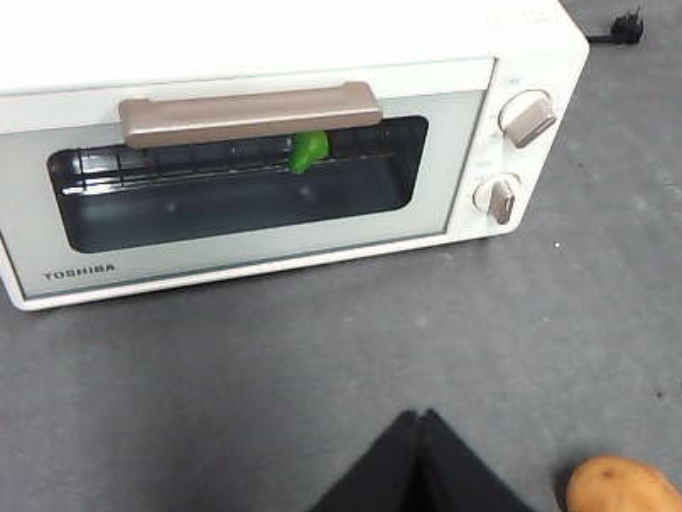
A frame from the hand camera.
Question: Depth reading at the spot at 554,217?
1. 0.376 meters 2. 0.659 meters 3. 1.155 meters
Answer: 2

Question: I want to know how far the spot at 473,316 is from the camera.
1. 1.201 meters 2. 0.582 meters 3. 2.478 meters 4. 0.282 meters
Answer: 2

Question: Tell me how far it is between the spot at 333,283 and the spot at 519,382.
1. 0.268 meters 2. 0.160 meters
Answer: 2

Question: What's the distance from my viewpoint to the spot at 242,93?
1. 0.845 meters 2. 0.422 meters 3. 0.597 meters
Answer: 2

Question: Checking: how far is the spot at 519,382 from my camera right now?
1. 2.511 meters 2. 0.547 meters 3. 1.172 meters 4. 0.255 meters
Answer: 2

